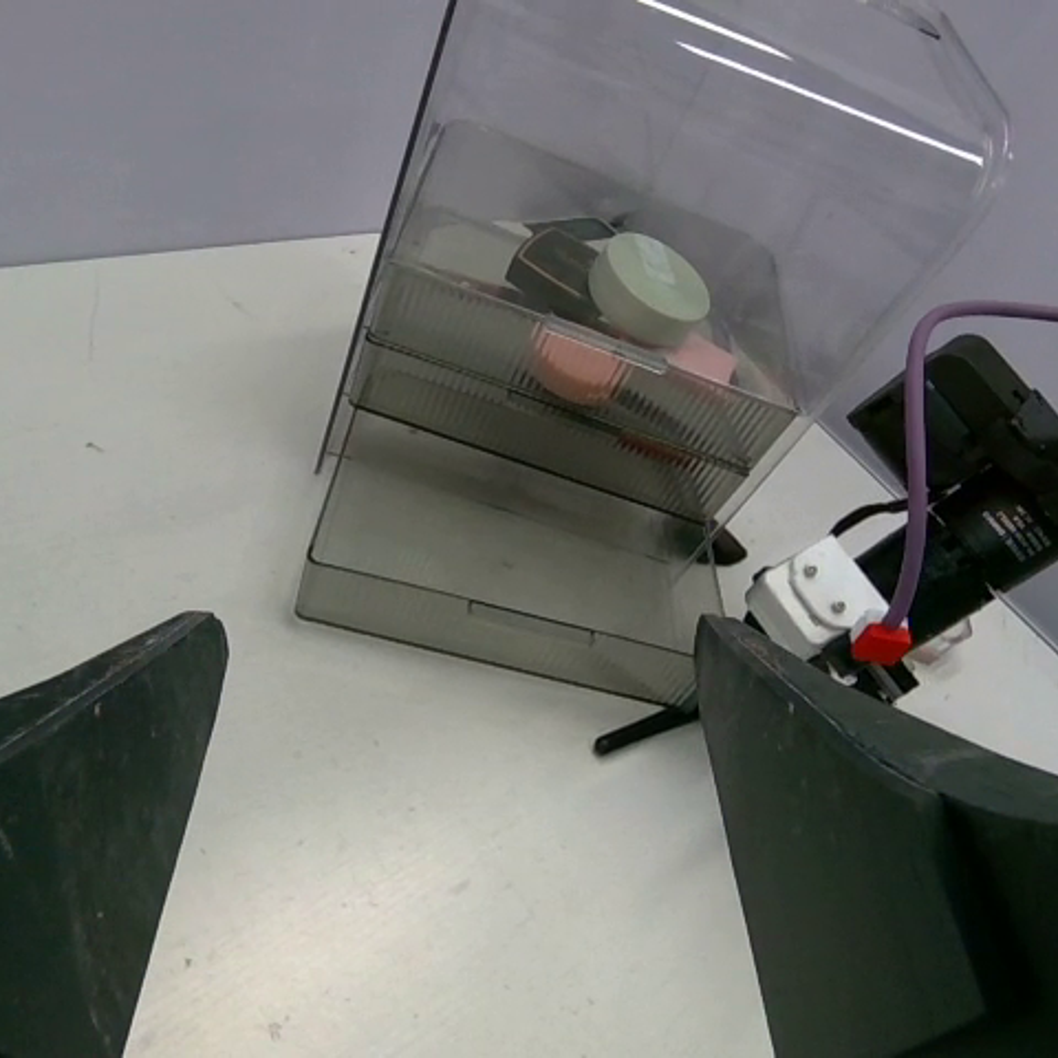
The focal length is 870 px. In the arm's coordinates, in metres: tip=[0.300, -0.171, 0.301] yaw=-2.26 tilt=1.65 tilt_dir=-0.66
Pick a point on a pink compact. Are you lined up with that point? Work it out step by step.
Pink compact: at (574, 360)
Where the gripper would land if lowered vertically: (240, 1049)
Error right in the picture ≈ 0.096 m
Error up in the picture ≈ 0.306 m
Picture right, in the arm's axes = (cos(yaw), sin(yaw)) = (cos(-2.26), sin(-2.26)) = (-0.636, -0.772)
Picture up, in the arm's axes = (-sin(yaw), cos(yaw)) = (0.772, -0.636)
Move = error right * picture right + error up * picture up = 0.096 * (-0.636, -0.772) + 0.306 * (0.772, -0.636) = (0.175, -0.269) m
Goal = tip + move = (0.300, -0.171) + (0.175, -0.269) = (0.475, -0.440) m
Distance to move = sqrt(0.175^2 + (-0.269)^2) = 0.321 m
Lined up (within 0.02 m)? 0.321 >= 0.02, so no
